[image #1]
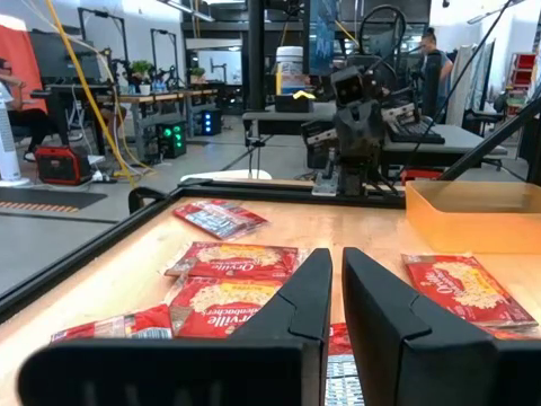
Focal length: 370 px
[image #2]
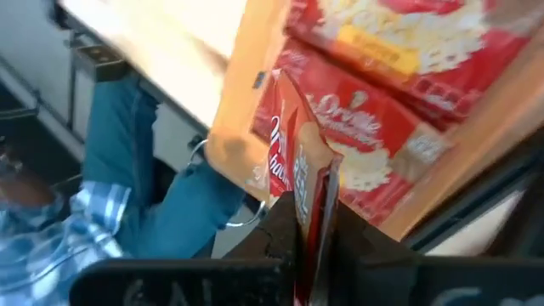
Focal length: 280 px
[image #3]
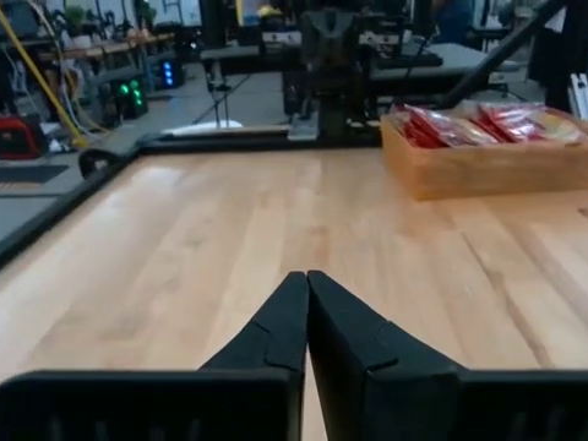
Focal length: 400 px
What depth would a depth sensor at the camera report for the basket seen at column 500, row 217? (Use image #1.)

About 19.9 inches.

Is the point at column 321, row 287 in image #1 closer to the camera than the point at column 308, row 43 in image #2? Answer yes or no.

Yes.

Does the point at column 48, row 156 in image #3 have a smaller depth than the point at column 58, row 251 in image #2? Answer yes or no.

No.

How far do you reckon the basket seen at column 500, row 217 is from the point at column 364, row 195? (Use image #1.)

About 11.3 inches.

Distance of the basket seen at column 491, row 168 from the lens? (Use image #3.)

About 19.4 inches.

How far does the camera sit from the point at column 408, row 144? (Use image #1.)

About 38.4 inches.

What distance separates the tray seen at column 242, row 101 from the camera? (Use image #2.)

About 10.5 inches.

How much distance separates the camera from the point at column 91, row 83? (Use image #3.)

About 168.1 inches.

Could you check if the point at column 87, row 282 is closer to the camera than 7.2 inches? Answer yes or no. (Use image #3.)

No.

